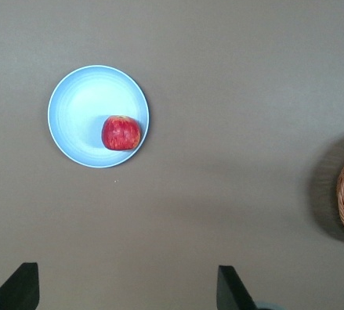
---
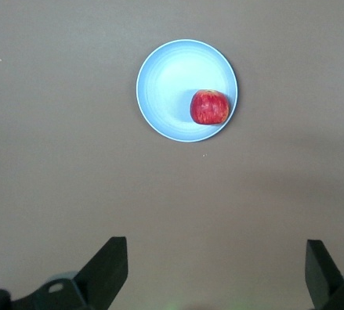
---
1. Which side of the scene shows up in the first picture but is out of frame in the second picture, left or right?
right
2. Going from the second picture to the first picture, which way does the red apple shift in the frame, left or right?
left
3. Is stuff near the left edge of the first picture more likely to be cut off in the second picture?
no
